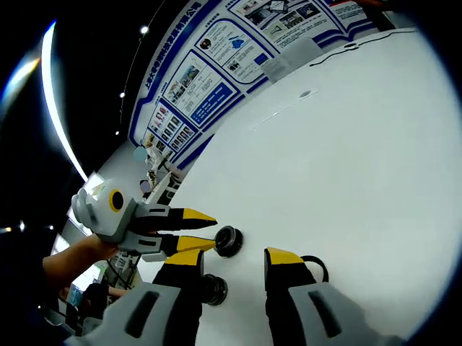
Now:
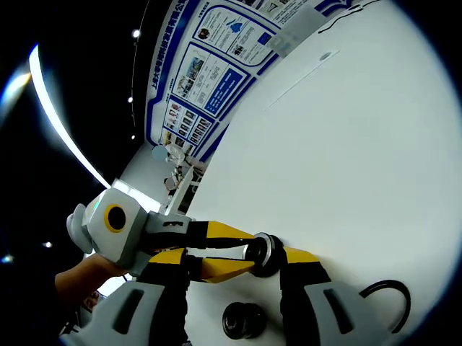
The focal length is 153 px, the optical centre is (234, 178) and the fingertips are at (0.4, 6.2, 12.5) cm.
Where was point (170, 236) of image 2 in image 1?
[155, 219]
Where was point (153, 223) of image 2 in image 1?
[141, 209]
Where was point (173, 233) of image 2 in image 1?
[157, 217]
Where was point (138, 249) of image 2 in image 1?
[129, 229]
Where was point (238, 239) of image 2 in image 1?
[205, 220]
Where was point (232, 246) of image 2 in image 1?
[201, 227]
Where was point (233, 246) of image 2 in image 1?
[201, 227]
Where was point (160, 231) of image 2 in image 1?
[147, 215]
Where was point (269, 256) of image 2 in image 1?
[232, 242]
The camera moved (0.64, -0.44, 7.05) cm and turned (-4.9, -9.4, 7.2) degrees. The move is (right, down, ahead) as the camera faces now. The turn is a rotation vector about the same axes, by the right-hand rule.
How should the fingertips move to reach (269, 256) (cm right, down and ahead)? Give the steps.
In image 1: (232, 242)
Lens distortion: too large to triangulate
Depth by eye: about 11.7 cm
Right of the camera: about 3.0 cm
Down from the camera: about 6.7 cm
Offset = (right, down, depth) - fingertips = (3.0, 6.7, 11.7) - (0.4, 6.2, 12.5) = (2.6, 0.5, -0.8) cm
Is that point where the fingertips would close? maybe
